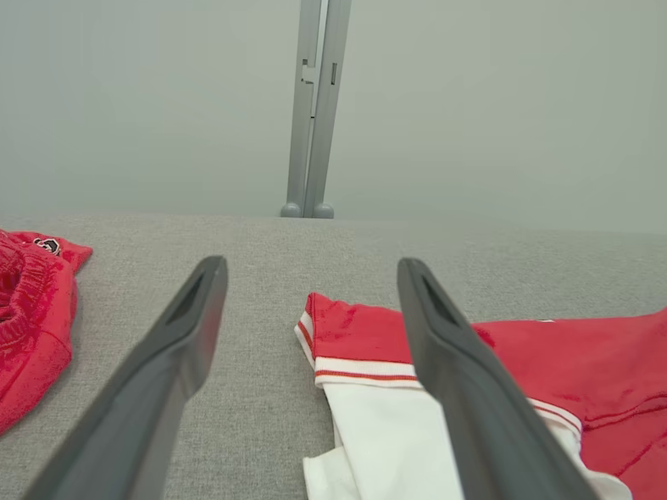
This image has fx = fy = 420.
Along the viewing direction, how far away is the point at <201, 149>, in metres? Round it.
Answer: about 0.72 m
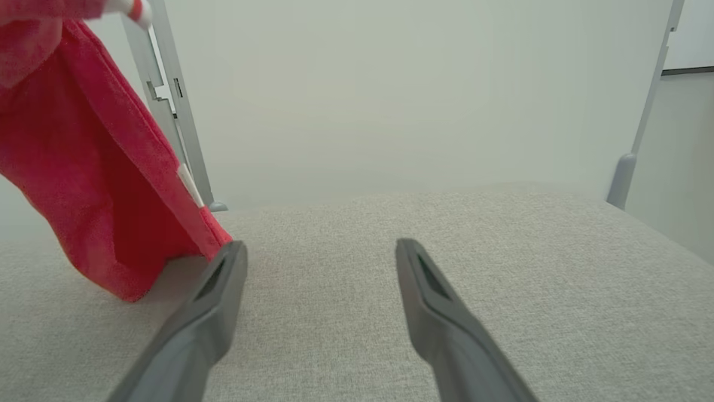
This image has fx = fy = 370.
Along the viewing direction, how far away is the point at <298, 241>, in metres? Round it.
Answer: about 0.38 m
